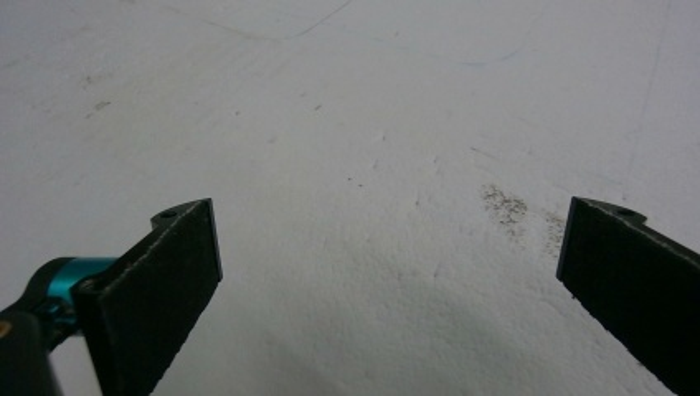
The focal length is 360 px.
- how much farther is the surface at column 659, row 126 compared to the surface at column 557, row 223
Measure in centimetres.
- approx. 3.1 cm
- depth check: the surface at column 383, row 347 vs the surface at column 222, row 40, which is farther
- the surface at column 222, row 40
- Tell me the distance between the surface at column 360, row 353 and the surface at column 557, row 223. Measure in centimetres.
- approx. 9.5 cm
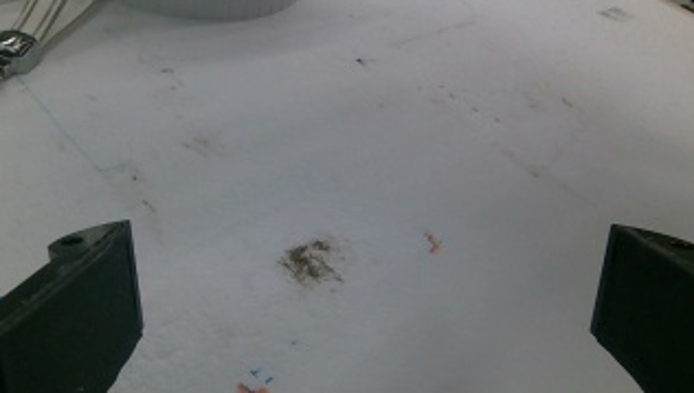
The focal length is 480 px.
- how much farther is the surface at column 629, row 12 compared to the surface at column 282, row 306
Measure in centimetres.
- approx. 36.8 cm
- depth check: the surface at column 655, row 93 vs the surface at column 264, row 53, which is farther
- the surface at column 655, row 93
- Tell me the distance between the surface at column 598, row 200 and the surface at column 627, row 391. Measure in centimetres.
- approx. 11.2 cm
